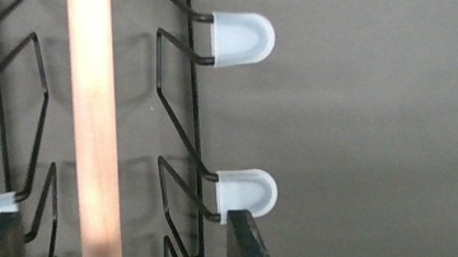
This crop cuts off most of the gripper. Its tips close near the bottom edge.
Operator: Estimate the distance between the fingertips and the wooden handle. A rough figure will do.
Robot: 0.08 m
